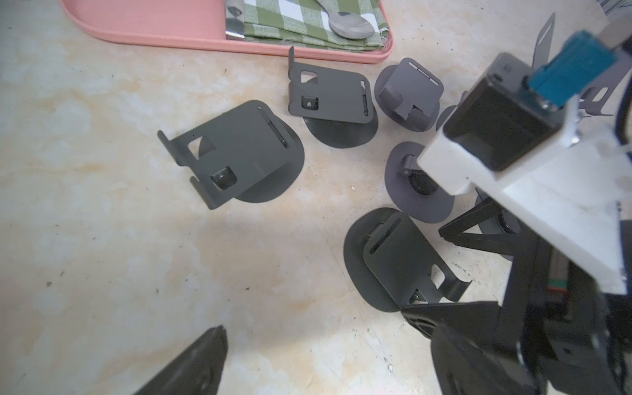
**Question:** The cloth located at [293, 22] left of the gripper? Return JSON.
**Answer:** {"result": true}

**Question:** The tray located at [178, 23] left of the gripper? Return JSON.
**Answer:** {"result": true}

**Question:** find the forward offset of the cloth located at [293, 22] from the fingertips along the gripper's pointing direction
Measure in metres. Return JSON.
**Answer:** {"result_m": 0.21}

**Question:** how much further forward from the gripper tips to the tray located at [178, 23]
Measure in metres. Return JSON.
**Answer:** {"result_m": 0.19}

